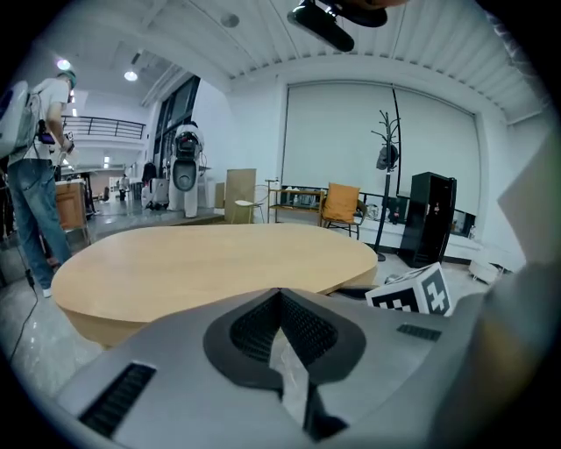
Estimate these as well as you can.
What's the distance to the surface at (265, 160) from the camera position?
Answer:
The estimated depth of the surface at (265, 160) from the camera is 1.98 m.
Checking: how far is the coat rack from my camera right now?
Answer:
The coat rack has a depth from the camera of 1.26 m.
